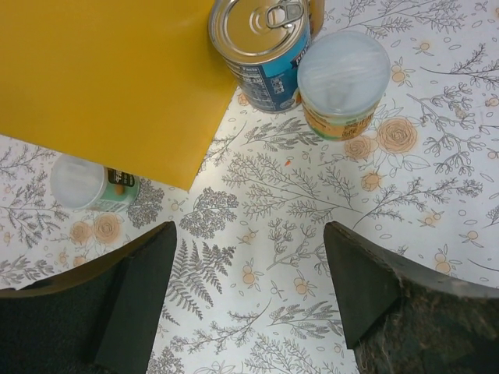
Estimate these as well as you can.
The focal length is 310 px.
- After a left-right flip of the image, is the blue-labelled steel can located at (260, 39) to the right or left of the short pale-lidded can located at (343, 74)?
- Right.
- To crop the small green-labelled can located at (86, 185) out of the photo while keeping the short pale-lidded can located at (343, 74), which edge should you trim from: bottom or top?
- Bottom.
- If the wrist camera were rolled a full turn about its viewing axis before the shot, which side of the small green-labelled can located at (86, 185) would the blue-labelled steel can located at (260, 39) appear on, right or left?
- Right.
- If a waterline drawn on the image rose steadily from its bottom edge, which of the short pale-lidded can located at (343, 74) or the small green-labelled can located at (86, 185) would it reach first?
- The small green-labelled can.
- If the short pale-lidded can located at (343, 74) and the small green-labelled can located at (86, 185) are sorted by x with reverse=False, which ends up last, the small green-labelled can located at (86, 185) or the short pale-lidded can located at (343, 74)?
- The short pale-lidded can.
